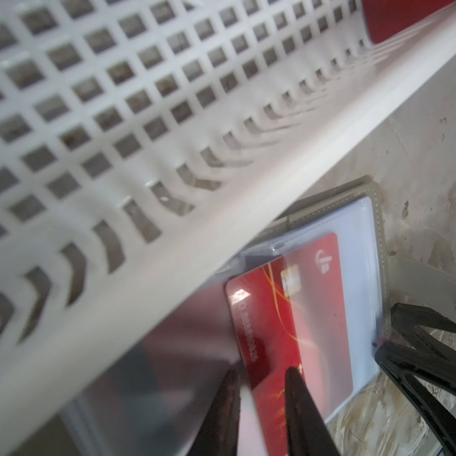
Question: Which way should you move, and how far in each direction, so you point directly at the white basket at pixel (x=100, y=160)? No need to be exact.
Answer: left by 2 inches / up by 3 inches

Question: Quick check: fingertips to the red VIP card at pixel (x=285, y=300), along the approach axis, how far? No need to be exact.
Answer: 1 inch

Question: Using the camera on the wrist, should the hand be nudged up or down to point right at the red VIP card at pixel (x=285, y=300)?
Answer: up

